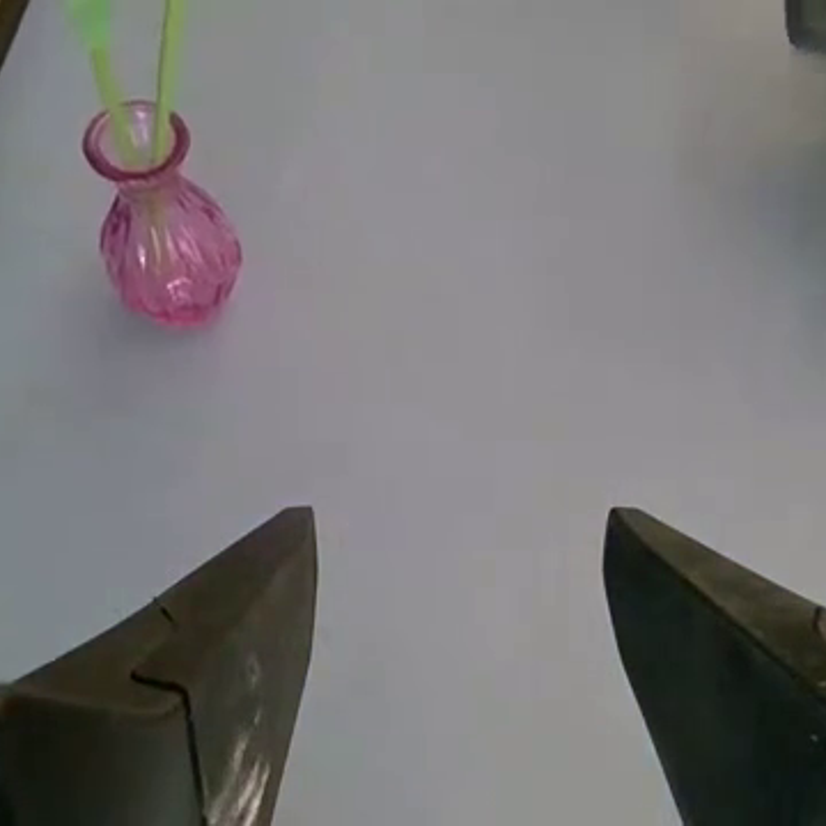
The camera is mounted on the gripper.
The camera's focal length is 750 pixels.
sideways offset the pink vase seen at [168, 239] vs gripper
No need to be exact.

4 inches to the left.

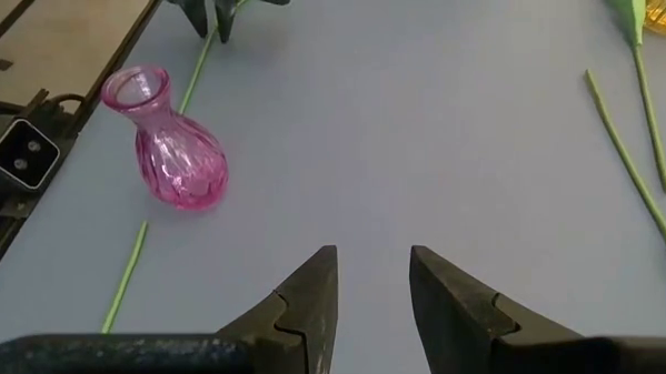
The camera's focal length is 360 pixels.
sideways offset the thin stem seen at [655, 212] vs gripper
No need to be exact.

9 inches to the right.

